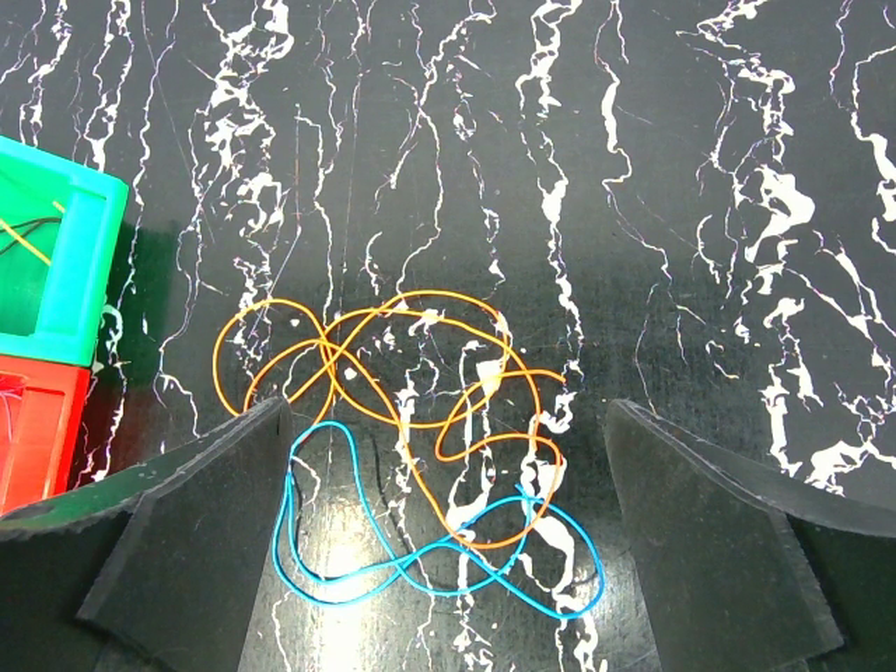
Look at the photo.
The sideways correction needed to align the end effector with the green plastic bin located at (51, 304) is 0.225 m to the left.
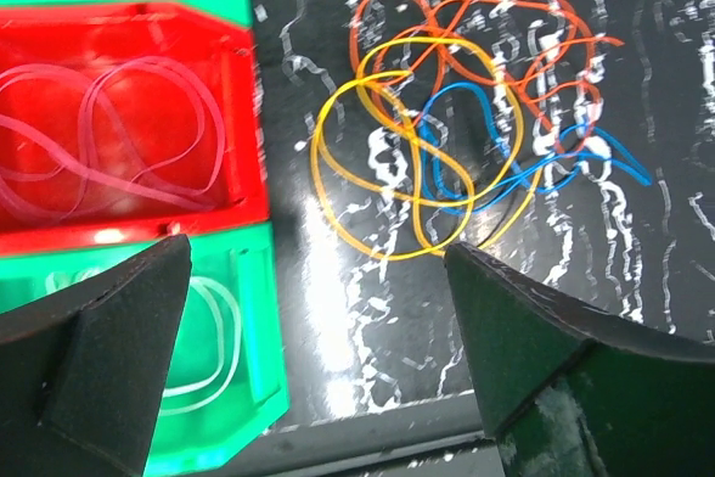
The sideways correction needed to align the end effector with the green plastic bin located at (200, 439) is 0.067 m to the left.
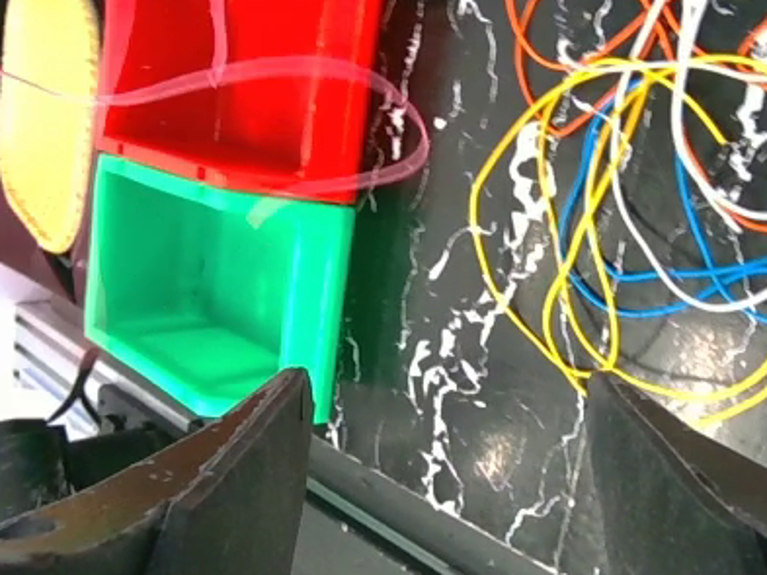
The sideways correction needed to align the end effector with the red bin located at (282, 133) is 0.103 m to the left.
